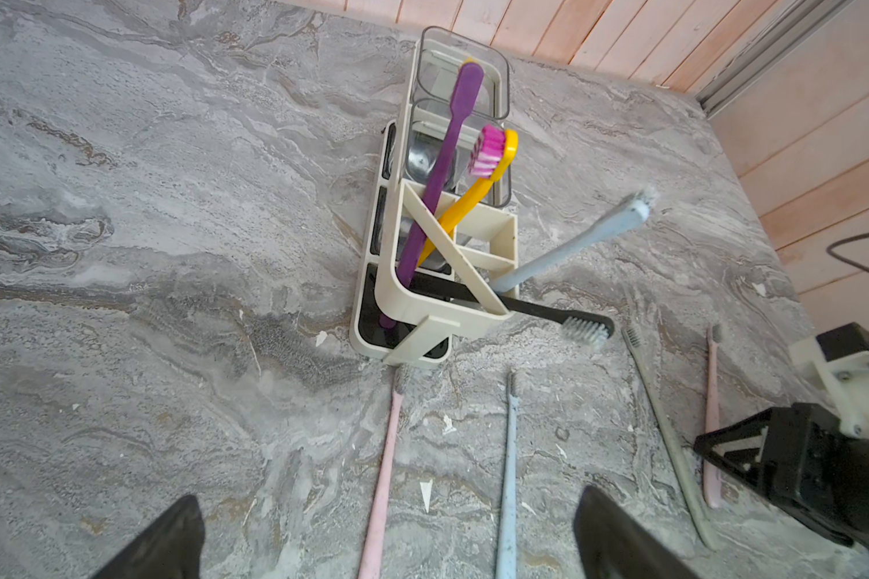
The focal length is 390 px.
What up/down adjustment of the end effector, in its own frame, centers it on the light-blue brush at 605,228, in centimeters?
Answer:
3.4 centimeters up
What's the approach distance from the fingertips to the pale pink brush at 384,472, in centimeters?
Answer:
12.5 centimeters
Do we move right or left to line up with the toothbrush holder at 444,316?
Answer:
Right
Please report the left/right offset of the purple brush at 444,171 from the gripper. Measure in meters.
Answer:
0.032 meters right
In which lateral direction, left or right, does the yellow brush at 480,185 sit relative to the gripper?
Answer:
Right
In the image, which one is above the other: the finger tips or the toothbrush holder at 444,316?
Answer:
The toothbrush holder at 444,316
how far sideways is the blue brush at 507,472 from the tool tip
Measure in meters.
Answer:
0.090 meters right
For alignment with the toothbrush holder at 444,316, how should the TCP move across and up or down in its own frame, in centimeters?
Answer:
3.1 centimeters right, then 2.6 centimeters down
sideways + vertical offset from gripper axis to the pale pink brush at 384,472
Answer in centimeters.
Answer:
0.3 centimeters left, then 14.3 centimeters down
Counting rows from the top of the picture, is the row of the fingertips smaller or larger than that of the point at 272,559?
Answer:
Smaller
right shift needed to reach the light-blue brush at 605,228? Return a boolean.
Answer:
True
